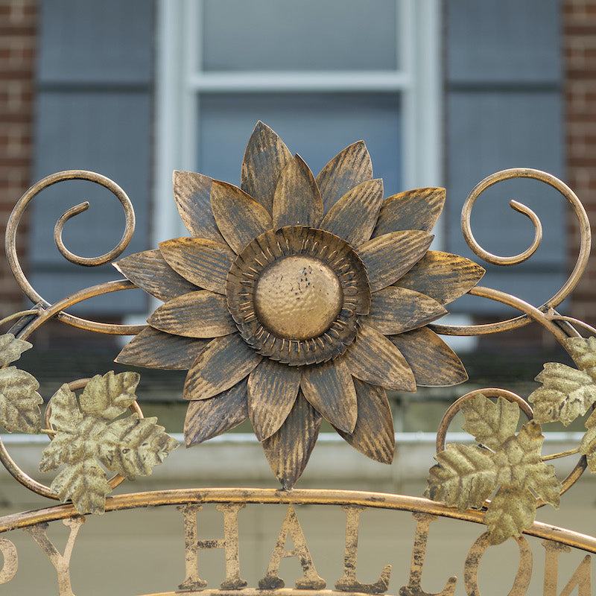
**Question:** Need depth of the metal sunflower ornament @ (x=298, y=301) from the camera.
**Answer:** The z-distance from the camera to the metal sunflower ornament @ (x=298, y=301) is 893 millimetres.

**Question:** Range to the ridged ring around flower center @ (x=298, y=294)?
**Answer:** In this image, the depth of the ridged ring around flower center @ (x=298, y=294) is roughly 894 millimetres.

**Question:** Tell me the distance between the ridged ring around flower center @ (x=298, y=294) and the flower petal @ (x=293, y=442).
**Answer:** Taking depth into account, the ridged ring around flower center @ (x=298, y=294) and the flower petal @ (x=293, y=442) are 112 millimetres apart.

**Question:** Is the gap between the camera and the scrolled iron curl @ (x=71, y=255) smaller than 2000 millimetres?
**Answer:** yes

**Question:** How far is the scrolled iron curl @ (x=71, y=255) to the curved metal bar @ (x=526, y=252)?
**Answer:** The segment joining the scrolled iron curl @ (x=71, y=255) and the curved metal bar @ (x=526, y=252) has a length of 348 millimetres.

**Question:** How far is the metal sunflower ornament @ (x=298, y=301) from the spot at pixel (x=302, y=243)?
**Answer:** A string stretched from the metal sunflower ornament @ (x=298, y=301) to the spot at pixel (x=302, y=243) would measure 46 millimetres.

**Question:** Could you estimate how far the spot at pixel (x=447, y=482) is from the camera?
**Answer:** The photo places the spot at pixel (x=447, y=482) at a depth of 897 millimetres.

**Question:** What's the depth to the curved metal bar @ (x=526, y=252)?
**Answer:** The curved metal bar @ (x=526, y=252) lies at roughly 903 millimetres from the camera.

